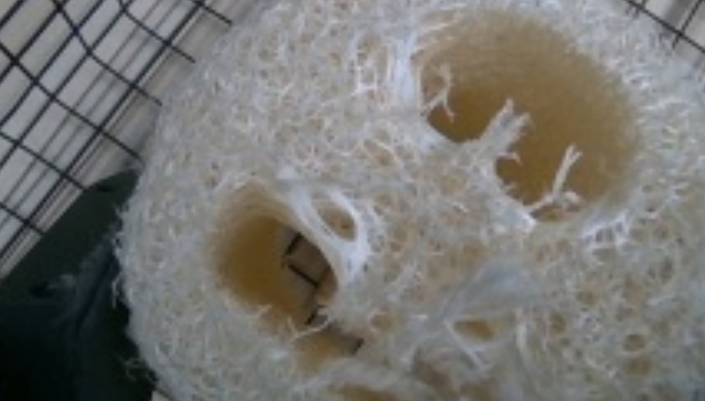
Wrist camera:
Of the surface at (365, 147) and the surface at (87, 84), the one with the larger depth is the surface at (87, 84).
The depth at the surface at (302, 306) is 7 centimeters.
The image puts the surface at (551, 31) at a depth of 7 centimeters.
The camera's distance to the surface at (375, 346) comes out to 6 centimeters.
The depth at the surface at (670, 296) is 7 centimeters.
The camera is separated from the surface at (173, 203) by 7 centimeters.
